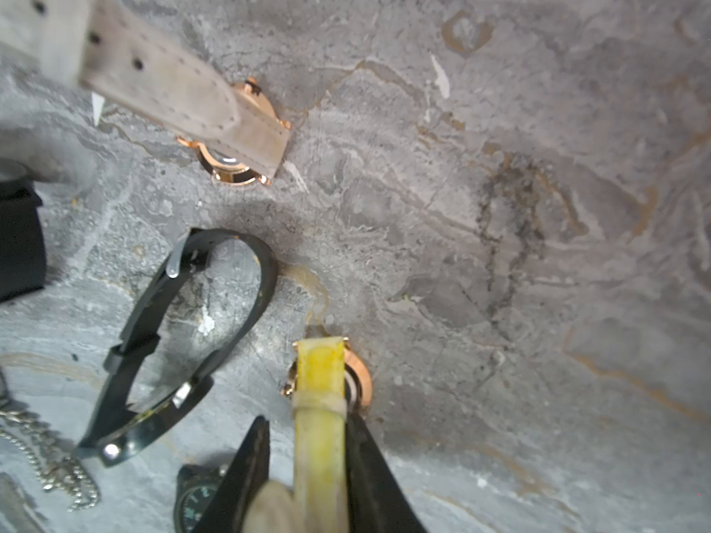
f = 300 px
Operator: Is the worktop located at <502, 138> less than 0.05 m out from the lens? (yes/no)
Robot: No.
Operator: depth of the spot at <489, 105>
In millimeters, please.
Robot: 103 mm.
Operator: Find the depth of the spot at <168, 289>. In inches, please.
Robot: 3.8 in.
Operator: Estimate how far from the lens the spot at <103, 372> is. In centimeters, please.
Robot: 11.8 cm.
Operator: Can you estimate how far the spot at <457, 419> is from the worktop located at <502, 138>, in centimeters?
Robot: 9.3 cm.
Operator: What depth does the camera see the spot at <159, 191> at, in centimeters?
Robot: 10.7 cm.
